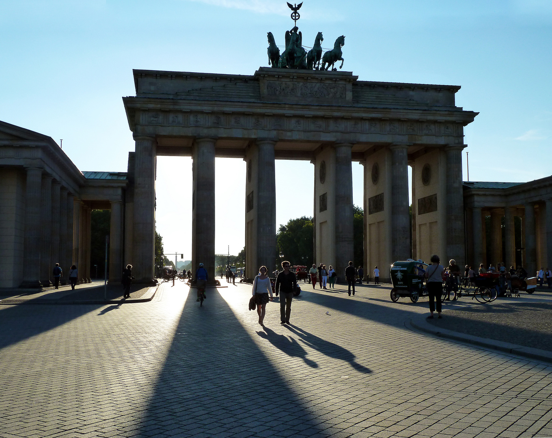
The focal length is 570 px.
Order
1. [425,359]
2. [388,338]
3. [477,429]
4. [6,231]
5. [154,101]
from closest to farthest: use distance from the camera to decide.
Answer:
1. [477,429]
2. [425,359]
3. [388,338]
4. [6,231]
5. [154,101]

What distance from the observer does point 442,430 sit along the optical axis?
5.97m

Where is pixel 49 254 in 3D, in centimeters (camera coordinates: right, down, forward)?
(-1562, 242, 3912)

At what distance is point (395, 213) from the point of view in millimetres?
52000

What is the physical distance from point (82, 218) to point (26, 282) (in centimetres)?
2374

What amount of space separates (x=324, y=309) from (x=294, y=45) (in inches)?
1437

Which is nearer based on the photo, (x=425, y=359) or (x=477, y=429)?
(x=477, y=429)

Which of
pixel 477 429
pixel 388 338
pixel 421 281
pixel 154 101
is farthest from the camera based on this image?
pixel 154 101

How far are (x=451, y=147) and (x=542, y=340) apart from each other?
43244 millimetres

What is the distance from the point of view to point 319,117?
5097 cm

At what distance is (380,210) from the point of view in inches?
2162

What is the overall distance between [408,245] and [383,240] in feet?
10.7

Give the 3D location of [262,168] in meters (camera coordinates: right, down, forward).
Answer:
(-1.16, -4.44, 49.81)

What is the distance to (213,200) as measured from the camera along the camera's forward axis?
161 feet

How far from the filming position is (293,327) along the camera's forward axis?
52.1ft

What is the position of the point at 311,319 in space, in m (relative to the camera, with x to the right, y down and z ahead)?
(1.14, 3.23, 18.14)

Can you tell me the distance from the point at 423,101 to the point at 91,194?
106 ft

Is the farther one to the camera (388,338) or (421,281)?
(421,281)

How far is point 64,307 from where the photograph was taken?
77.3 ft

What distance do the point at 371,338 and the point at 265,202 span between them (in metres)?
36.4

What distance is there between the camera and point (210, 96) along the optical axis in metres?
49.9

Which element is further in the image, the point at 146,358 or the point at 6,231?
the point at 6,231

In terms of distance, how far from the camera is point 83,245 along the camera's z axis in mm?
59000
